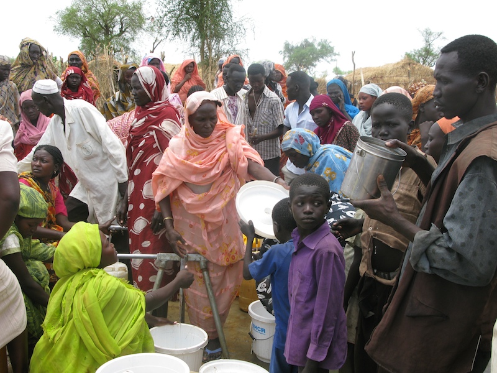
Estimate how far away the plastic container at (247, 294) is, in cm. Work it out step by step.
Opposite edges: (247, 280), (247, 312)
Physical size ≈ 32.7 cm
Apparent size = 312 - 280 = 32 px
Focal length ≈ 440 px
Depth = focal length · physical size / apparent size = 440 · 32.7 / 32 = 449.6 cm
